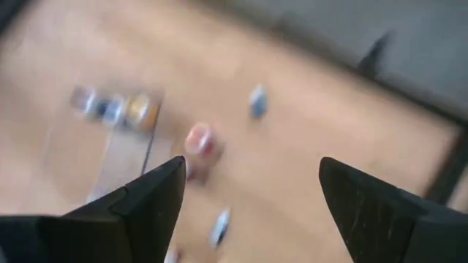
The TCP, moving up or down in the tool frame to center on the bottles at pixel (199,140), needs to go 7.1 centimeters down.
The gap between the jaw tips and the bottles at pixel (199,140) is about 22.1 centimeters.
